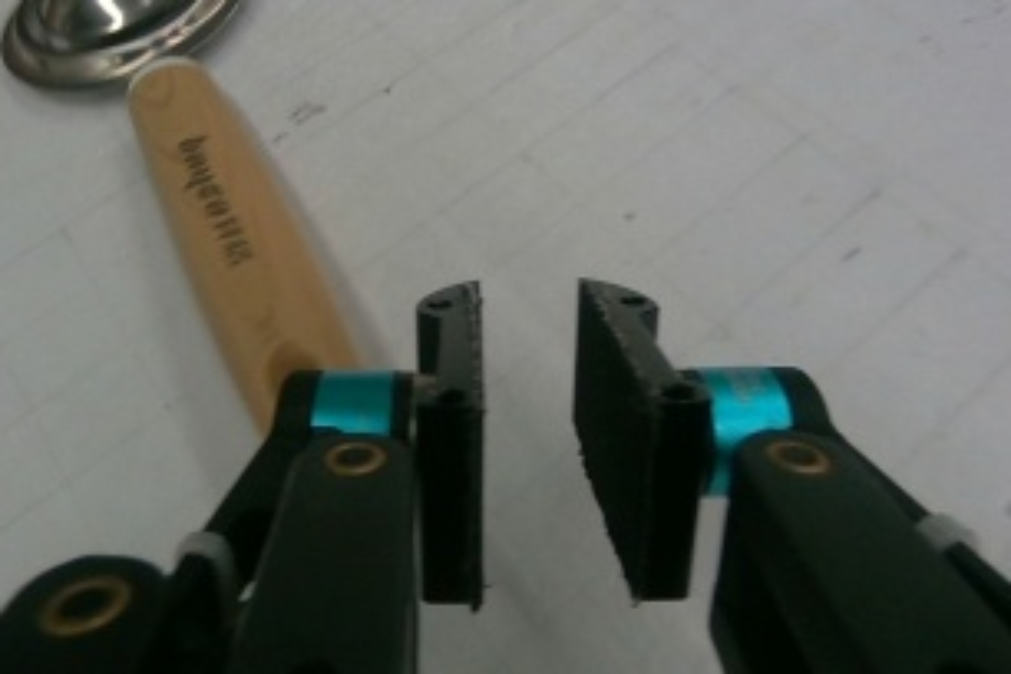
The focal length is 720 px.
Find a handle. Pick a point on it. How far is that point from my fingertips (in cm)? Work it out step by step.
Where the fingertips would meet: pixel (512, 358), depth ≈ 11.2 cm
Handle: pixel (249, 259), depth ≈ 13.3 cm
Forward = object depth - fingertip depth = 13.3 - 11.2 = 2.1 cm
Right of the fingertips ≈ -4.7 cm
Down from the fingertips ≈ -1.7 cm
Total distance = sqrt(forward^2 + right^2 + down^2) = sqrt(2.1^2 + (-4.7)^2 + (-1.7)^2) = 5.4 cm
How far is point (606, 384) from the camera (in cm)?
8.8
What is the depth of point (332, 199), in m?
0.166
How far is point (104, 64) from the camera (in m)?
0.188
